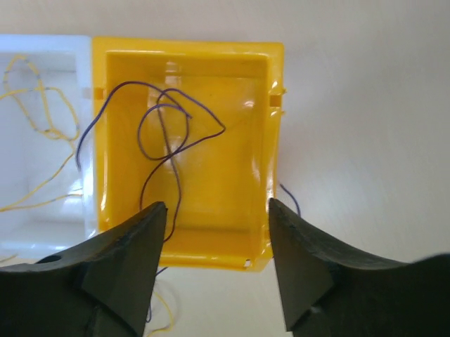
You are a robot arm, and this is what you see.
The yellow bin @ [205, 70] lies roughly 0.120 m from the fingertips.
